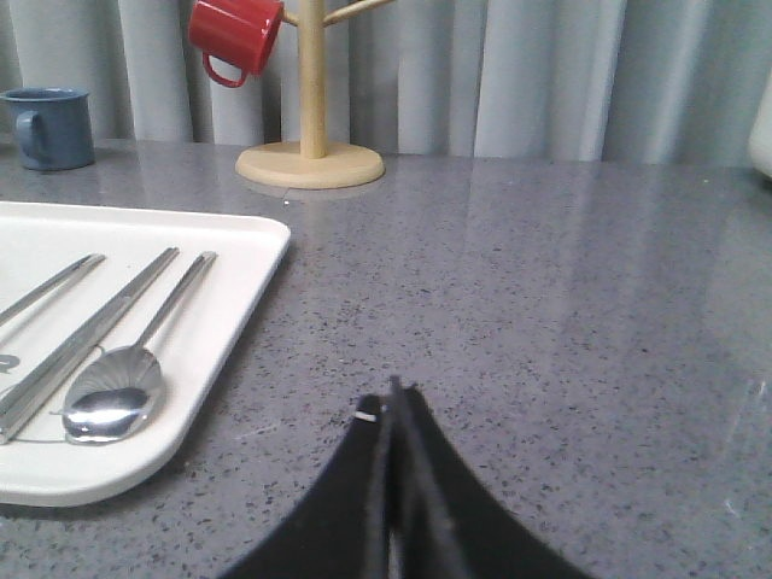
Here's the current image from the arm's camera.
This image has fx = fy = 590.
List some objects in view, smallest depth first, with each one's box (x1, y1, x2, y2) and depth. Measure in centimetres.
- metal spoon: [62, 252, 217, 444], 25.3 cm
- gray metal utensil: [0, 247, 179, 444], 25.4 cm
- white tray: [0, 201, 290, 507], 30.0 cm
- gray metal utensil: [0, 253, 105, 326], 37.9 cm
- red mug: [188, 0, 283, 88], 55.9 cm
- blue mug: [0, 88, 94, 170], 57.3 cm
- wooden mug rack: [236, 0, 392, 189], 61.2 cm

